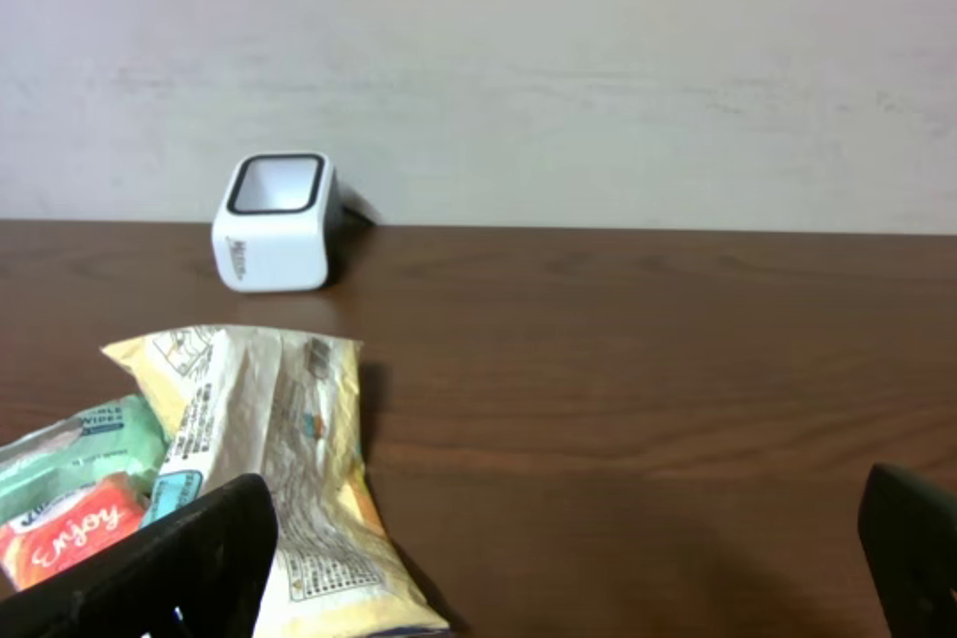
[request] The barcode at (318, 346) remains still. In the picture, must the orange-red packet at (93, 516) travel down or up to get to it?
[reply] up
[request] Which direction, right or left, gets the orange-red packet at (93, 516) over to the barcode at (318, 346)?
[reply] right
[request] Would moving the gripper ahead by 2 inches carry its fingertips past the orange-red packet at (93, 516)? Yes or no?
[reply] No.
